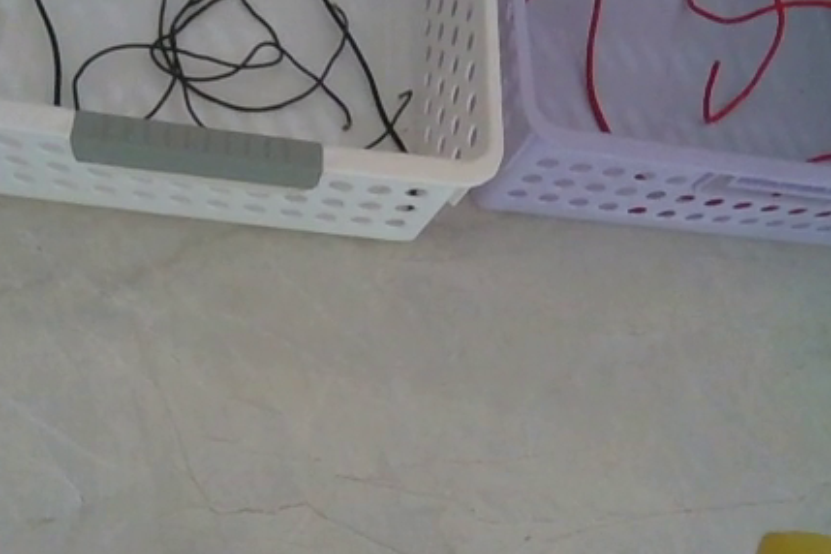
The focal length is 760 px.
Query: Which vertical line of a 3x3 composition grid lies farther from the grey strip near (105, 140): left or right?
A) right B) left
Result: A
Query: Which way should the grey strip near (105, 140) be pushed to move it toward the middle of the photo, left or right?
A) left B) right
Result: B
